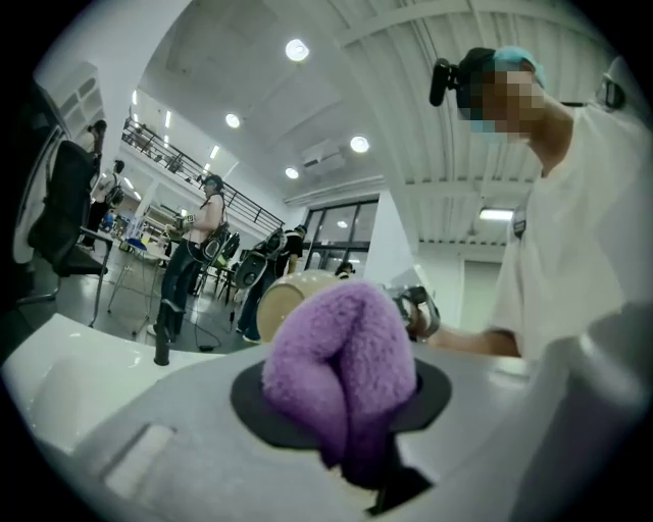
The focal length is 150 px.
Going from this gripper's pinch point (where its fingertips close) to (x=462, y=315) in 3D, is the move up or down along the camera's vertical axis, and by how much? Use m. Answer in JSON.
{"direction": "down", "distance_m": 1.183}

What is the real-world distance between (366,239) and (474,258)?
10.543ft

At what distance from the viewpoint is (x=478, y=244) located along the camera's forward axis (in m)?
2.80

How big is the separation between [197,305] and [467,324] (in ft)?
17.16

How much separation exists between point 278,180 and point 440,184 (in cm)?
667.7

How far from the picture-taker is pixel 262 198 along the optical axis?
619.8 centimetres

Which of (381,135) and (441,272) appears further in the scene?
(441,272)

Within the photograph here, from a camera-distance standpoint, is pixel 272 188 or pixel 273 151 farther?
pixel 272 188

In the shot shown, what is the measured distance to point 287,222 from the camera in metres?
7.07

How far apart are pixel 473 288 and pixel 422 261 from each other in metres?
1.33

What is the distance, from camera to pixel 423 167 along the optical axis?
5.634ft

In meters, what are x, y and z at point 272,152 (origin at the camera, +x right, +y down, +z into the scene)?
(-2.522, -4.344, 5.359)

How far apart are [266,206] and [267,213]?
1.105ft

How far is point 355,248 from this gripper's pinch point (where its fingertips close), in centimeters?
516.5

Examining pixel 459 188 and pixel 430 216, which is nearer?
pixel 459 188

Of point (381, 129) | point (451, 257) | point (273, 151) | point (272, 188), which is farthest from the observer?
point (272, 188)

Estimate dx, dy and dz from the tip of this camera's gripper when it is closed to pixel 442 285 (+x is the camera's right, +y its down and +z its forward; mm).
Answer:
(2447, 590, 2954)

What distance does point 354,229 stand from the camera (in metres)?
5.55

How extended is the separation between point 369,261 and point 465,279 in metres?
2.46

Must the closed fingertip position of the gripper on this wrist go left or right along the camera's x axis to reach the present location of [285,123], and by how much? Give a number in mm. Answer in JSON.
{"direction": "left", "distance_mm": 1694}

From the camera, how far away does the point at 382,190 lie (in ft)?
16.00

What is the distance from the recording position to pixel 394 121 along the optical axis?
1267mm

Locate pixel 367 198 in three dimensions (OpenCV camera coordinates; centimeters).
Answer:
(124.0, -221.4, 543.2)

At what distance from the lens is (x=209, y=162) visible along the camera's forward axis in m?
4.86

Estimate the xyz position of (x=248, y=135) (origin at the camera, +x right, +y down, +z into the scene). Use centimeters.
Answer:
(-341.2, -489.3, 468.4)

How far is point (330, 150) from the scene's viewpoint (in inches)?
176.45

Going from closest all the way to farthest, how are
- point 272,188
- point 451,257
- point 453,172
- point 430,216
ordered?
point 453,172 → point 430,216 → point 451,257 → point 272,188
